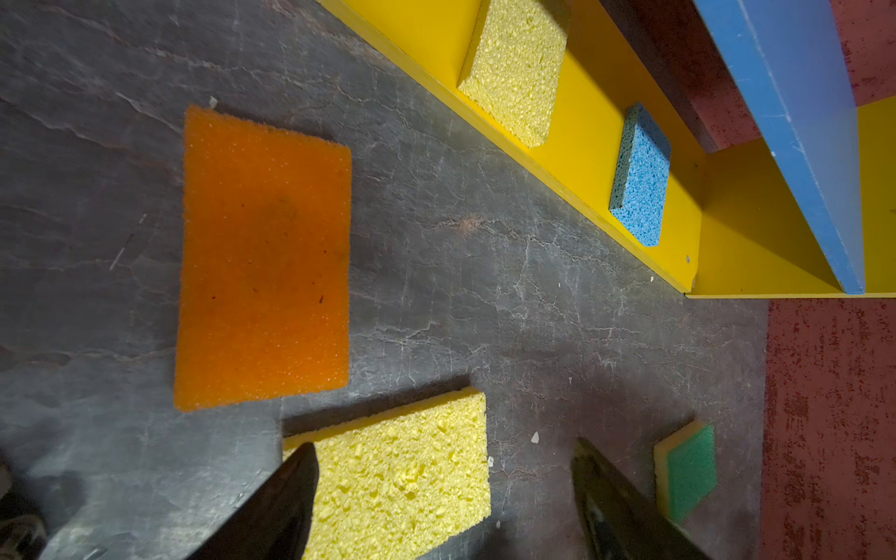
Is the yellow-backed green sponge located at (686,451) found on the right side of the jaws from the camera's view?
yes
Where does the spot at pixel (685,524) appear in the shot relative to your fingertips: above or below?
below
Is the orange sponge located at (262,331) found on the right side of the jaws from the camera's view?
no
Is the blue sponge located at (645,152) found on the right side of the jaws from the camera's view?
yes
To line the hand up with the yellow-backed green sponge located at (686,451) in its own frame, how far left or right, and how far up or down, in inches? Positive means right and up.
[10.8, -9.3]
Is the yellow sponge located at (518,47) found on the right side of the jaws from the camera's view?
yes
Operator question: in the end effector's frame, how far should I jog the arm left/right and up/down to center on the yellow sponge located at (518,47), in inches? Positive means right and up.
[2.1, 4.9]
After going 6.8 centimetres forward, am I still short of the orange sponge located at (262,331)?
no
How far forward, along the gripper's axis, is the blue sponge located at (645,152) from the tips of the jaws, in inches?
11.1
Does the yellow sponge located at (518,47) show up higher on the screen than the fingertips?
yes
